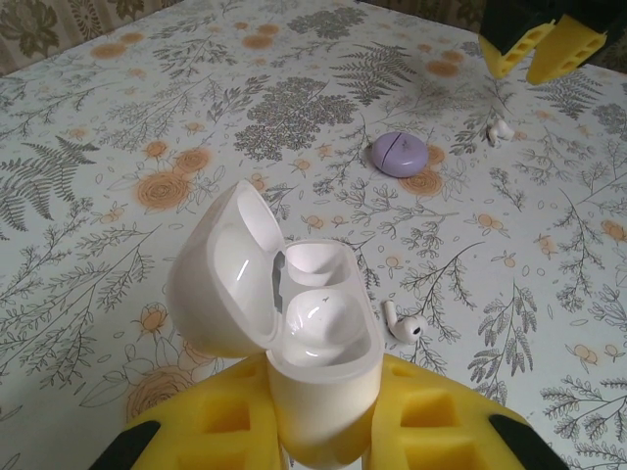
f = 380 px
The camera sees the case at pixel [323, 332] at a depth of 7.3 cm.
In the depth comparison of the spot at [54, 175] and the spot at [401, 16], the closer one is the spot at [54, 175].
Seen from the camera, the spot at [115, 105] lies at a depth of 39.0 cm.
